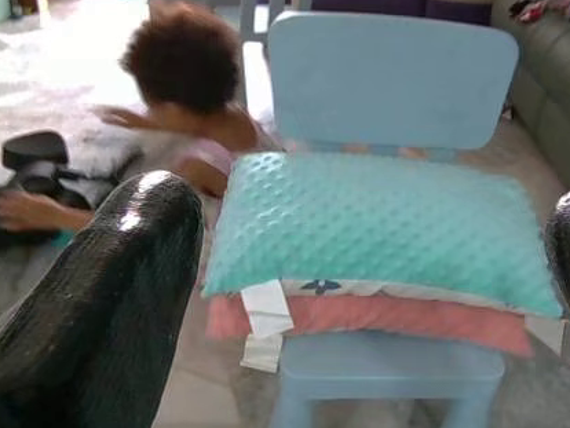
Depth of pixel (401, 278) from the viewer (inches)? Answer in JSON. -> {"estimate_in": 27.5}
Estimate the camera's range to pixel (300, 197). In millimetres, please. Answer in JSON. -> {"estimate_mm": 737}
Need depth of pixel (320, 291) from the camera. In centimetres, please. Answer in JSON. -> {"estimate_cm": 71.6}
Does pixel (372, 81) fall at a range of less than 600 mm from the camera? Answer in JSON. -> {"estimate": false}
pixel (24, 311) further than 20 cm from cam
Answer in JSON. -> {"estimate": false}
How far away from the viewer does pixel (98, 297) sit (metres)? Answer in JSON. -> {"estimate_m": 0.069}
